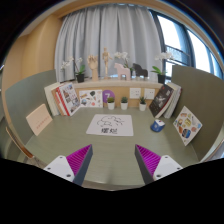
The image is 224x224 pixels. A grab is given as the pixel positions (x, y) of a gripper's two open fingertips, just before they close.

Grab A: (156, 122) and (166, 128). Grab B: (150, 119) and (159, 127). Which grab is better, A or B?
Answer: A

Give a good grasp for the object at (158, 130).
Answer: [[152, 122], [162, 130]]

